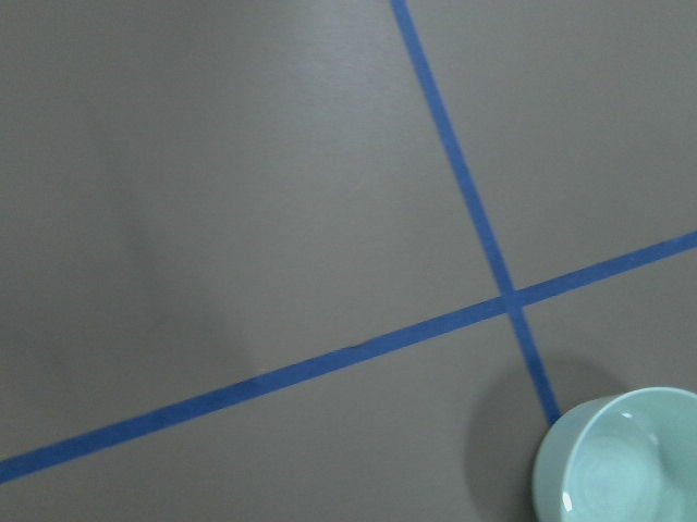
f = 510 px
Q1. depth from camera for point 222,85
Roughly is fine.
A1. Estimated at 0.28 meters.

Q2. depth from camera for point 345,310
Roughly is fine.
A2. Estimated at 0.28 meters.

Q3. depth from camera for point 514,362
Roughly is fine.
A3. Estimated at 0.29 meters.

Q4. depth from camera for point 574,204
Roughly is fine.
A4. Estimated at 0.31 meters.

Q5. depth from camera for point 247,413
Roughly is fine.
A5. Estimated at 0.26 meters.

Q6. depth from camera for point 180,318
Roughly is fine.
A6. Estimated at 0.26 meters.

